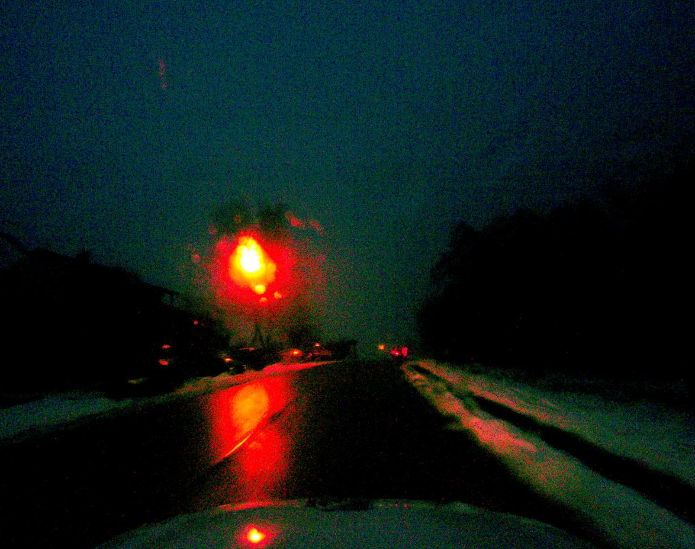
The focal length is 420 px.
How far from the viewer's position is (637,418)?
6888mm

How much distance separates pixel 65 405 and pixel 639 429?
1129cm

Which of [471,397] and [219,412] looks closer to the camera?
[219,412]

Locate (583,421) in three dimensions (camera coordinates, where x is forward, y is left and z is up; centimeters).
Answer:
(653, -373, -232)

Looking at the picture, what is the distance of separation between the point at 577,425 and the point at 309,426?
4.45m

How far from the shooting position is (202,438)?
21.5 ft

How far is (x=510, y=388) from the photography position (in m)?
11.0

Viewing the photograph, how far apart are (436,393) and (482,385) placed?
206 cm

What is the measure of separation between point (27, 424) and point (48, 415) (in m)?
1.12

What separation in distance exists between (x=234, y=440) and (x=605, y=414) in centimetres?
615

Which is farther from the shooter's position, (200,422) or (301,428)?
(200,422)

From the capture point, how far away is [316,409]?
31.6 ft

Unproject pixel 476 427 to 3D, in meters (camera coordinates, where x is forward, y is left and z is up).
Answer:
(6.61, -2.09, -2.45)

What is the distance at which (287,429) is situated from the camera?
23.7ft

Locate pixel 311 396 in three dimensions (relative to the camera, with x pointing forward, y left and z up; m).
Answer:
(12.12, 1.10, -3.59)

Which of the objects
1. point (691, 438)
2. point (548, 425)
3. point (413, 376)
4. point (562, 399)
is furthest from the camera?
point (413, 376)

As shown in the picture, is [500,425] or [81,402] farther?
[81,402]

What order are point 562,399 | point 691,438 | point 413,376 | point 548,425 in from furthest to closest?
point 413,376 → point 562,399 → point 548,425 → point 691,438

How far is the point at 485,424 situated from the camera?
6.54 metres

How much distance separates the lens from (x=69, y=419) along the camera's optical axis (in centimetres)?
745

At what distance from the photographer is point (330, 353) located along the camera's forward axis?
47.9m

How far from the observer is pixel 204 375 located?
19290mm

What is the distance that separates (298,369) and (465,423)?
67.1 ft
